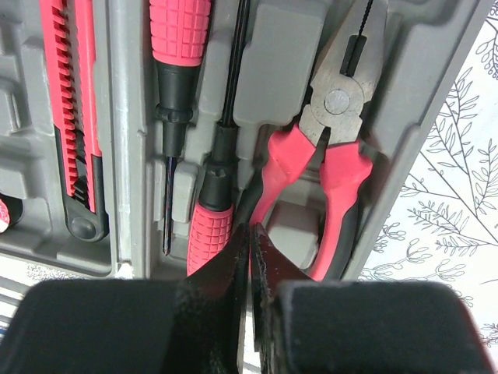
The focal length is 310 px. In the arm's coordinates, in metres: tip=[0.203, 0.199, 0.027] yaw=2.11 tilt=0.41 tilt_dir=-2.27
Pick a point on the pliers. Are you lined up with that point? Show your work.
Pliers: pixel (348, 69)
Spot straight below the gripper: (252, 222)
Gap right in the image ≈ 0.037 m
Gap up in the image ≈ 0.072 m
Image right, in the arm's axes = (cos(yaw), sin(yaw)) = (cos(2.11), sin(2.11)) = (-0.513, 0.858)
Image up, in the arm's axes = (-sin(yaw), cos(yaw)) = (-0.858, -0.513)
Move = gap right * image right + gap up * image up = 0.037 * (-0.513, 0.858) + 0.072 * (-0.858, -0.513) = (-0.081, -0.005) m
New position = tip + move = (0.203, 0.199) + (-0.081, -0.005) = (0.122, 0.194) m
Distance to move = sqrt((-0.081)^2 + (-0.005)^2) = 0.081 m
Lined up (within 0.02 m)? 0.081 >= 0.02, so no
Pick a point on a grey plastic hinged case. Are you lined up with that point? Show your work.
Grey plastic hinged case: pixel (436, 31)
Spot straight below the gripper: (252, 222)
Gap right in the image ≈ 0.065 m
Gap up in the image ≈ 0.086 m
Image right, in the arm's axes = (cos(yaw), sin(yaw)) = (cos(2.11), sin(2.11)) = (-0.513, 0.858)
Image up, in the arm's axes = (-sin(yaw), cos(yaw)) = (-0.858, -0.513)
Move = gap right * image right + gap up * image up = 0.065 * (-0.513, 0.858) + 0.086 * (-0.858, -0.513) = (-0.107, 0.012) m
New position = tip + move = (0.203, 0.199) + (-0.107, 0.012) = (0.096, 0.211) m
Distance to move = sqrt((-0.107)^2 + 0.012^2) = 0.108 m
Lined up (within 0.02 m)? 0.108 >= 0.02, so no
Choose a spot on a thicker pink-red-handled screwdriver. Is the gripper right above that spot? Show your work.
Thicker pink-red-handled screwdriver: pixel (179, 21)
Spot straight below the gripper: (252, 222)
Gap right in the image ≈ -0.026 m
Gap up in the image ≈ 0.089 m
Image right, in the arm's axes = (cos(yaw), sin(yaw)) = (cos(2.11), sin(2.11)) = (-0.513, 0.858)
Image up, in the arm's axes = (-sin(yaw), cos(yaw)) = (-0.858, -0.513)
Move = gap right * image right + gap up * image up = -0.026 * (-0.513, 0.858) + 0.089 * (-0.858, -0.513) = (-0.063, -0.068) m
New position = tip + move = (0.203, 0.199) + (-0.063, -0.068) = (0.140, 0.131) m
Distance to move = sqrt((-0.063)^2 + (-0.068)^2) = 0.093 m
Lined up (within 0.02 m)? 0.093 >= 0.02, so no
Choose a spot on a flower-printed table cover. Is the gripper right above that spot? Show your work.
Flower-printed table cover: pixel (438, 235)
Spot straight below the gripper: (252, 222)
Gap right in the image ≈ 0.100 m
Gap up in the image ≈ -0.014 m
Image right, in the arm's axes = (cos(yaw), sin(yaw)) = (cos(2.11), sin(2.11)) = (-0.513, 0.858)
Image up, in the arm's axes = (-sin(yaw), cos(yaw)) = (-0.858, -0.513)
Move = gap right * image right + gap up * image up = 0.100 * (-0.513, 0.858) + (-0.014) * (-0.858, -0.513) = (-0.039, 0.093) m
New position = tip + move = (0.203, 0.199) + (-0.039, 0.093) = (0.164, 0.292) m
Distance to move = sqrt((-0.039)^2 + 0.093^2) = 0.101 m
Lined up (within 0.02 m)? 0.101 >= 0.02, so no
